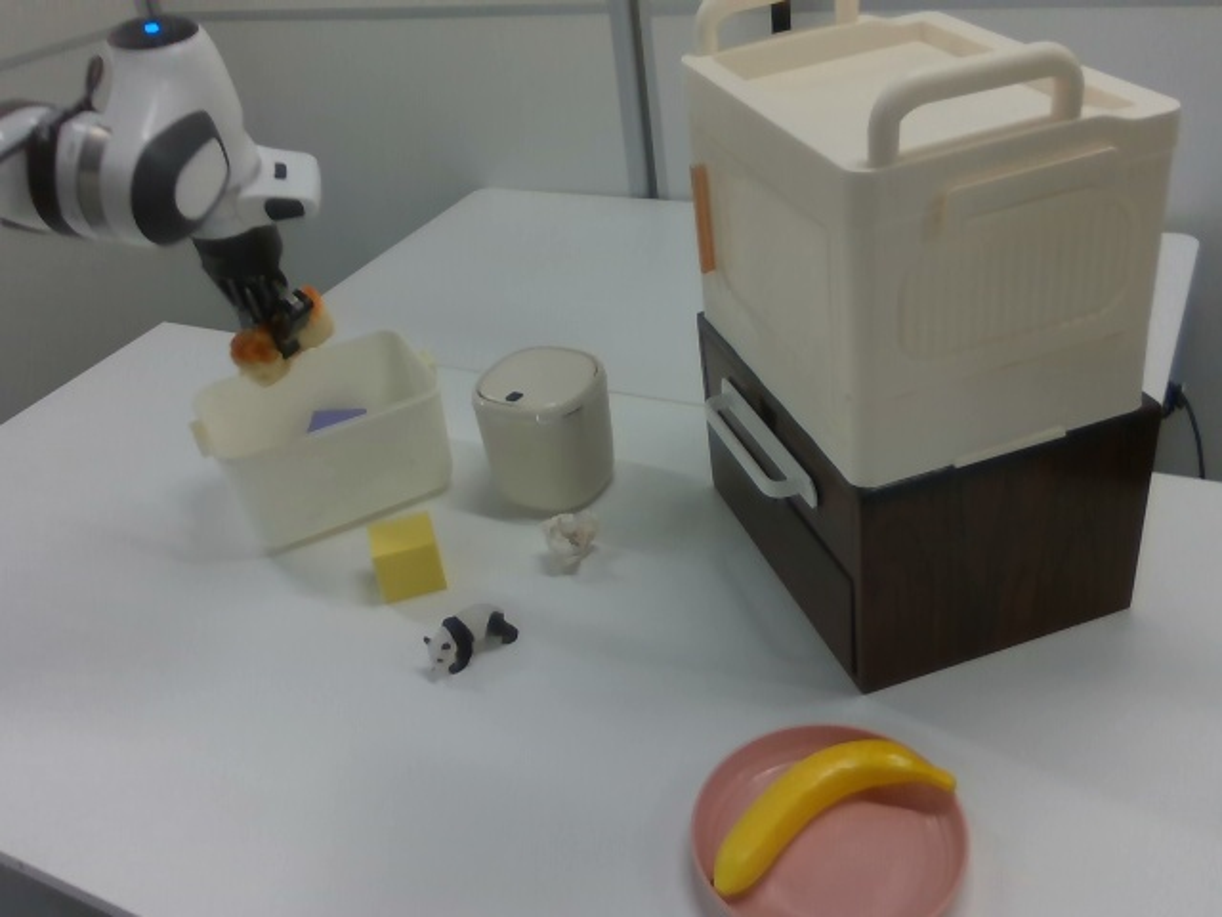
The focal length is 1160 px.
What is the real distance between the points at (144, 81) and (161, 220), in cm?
10.5
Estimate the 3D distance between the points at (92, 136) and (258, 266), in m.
0.209
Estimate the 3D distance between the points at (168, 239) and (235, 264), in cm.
13.7
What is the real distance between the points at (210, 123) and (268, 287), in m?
0.192
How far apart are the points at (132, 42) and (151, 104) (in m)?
0.051
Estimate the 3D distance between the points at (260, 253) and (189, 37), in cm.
20.8
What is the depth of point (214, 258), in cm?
104.2
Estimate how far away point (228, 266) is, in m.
1.046
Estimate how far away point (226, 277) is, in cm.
105.9
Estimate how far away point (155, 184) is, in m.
0.869
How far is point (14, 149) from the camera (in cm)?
87.6
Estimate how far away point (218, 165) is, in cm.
92.3
